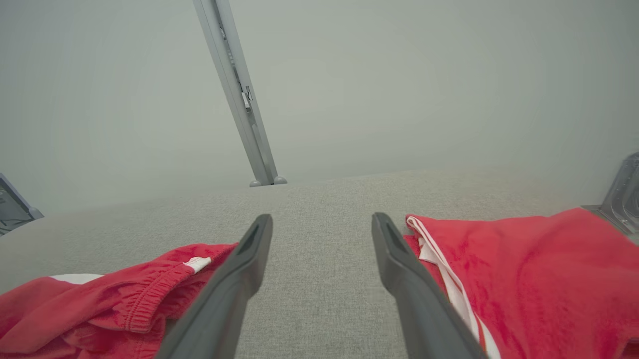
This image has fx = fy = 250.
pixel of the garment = (125, 298)
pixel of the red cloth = (539, 279)
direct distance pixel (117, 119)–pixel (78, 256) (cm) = 51.8
